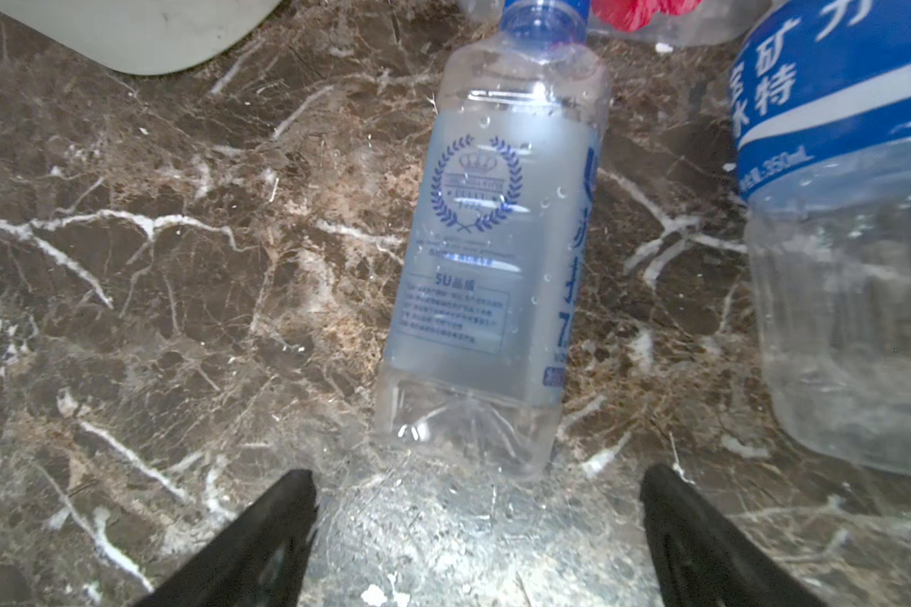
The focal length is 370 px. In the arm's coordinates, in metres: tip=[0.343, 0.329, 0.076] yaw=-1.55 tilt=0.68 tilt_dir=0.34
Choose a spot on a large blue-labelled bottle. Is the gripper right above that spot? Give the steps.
Large blue-labelled bottle: at (865, 178)
Spot straight below the gripper: (510, 431)
Error right in the image ≈ 0.098 m
Error up in the image ≈ 0.071 m
Image right, in the arm's axes = (cos(yaw), sin(yaw)) = (cos(-1.55), sin(-1.55)) = (0.021, -1.000)
Image up, in the arm's axes = (-sin(yaw), cos(yaw)) = (1.000, 0.021)
Move = error right * image right + error up * image up = 0.098 * (0.021, -1.000) + 0.071 * (1.000, 0.021) = (0.073, -0.097) m
Target = tip + move = (0.343, 0.329) + (0.073, -0.097) = (0.416, 0.232) m
Length of the move = sqrt(0.073^2 + (-0.097)^2) = 0.121 m
Lined up (within 0.02 m)? 0.121 >= 0.02, so no
